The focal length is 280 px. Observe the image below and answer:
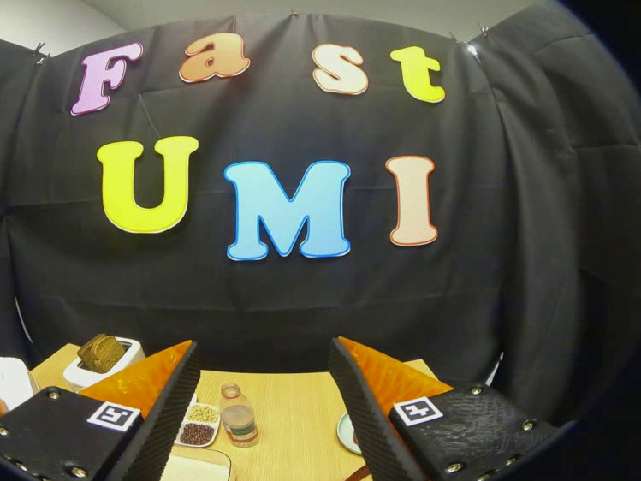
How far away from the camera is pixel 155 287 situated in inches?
26.63

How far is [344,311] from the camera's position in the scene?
0.77 meters

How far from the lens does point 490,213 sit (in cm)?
78.9

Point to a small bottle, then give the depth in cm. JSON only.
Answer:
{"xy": [238, 424], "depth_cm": 34.3}

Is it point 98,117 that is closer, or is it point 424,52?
point 98,117

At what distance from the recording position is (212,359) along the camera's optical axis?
725 millimetres

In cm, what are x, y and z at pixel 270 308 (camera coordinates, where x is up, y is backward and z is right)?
(-21.8, -73.8, -13.5)

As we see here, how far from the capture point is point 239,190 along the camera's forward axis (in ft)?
2.30

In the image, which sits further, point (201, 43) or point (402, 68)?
point (402, 68)

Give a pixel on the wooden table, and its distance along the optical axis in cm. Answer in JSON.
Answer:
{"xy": [293, 429], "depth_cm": 45.1}

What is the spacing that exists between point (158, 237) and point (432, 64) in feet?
3.79

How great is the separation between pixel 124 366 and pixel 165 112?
2.571 feet

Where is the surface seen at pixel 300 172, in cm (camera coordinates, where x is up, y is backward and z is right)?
(20.9, -72.4, -4.9)

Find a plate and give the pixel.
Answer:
(345, 433)

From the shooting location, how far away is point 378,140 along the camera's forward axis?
29.62 inches

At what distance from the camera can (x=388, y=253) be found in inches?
30.45

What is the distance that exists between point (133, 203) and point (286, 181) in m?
0.45

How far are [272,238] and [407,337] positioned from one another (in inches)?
21.70

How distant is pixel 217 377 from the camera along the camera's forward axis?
60.9cm
